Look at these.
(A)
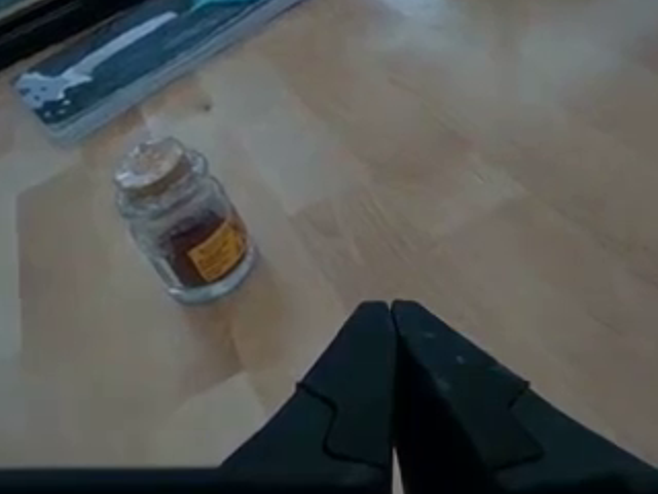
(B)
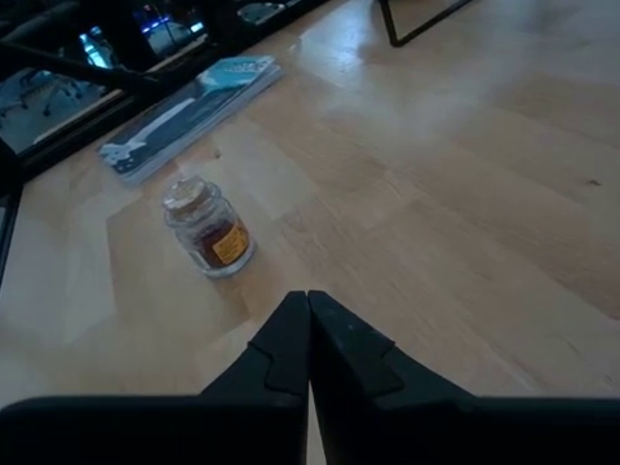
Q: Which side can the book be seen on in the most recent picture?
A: left
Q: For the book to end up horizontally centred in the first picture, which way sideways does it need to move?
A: right
